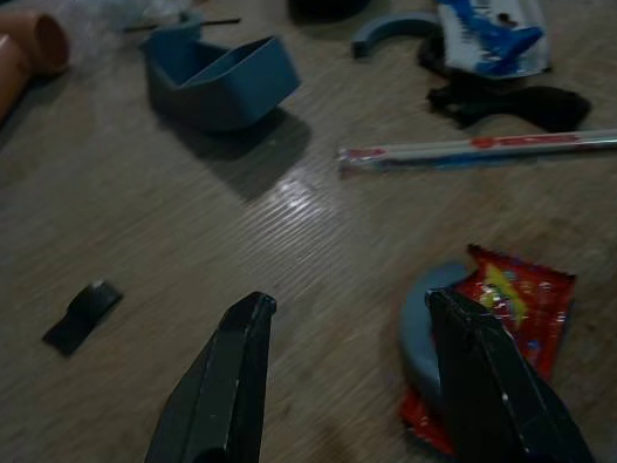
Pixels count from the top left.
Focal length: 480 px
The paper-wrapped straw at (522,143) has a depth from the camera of 23.4 cm.
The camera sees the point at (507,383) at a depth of 7.1 cm.
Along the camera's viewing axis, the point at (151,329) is 19.3 cm out.
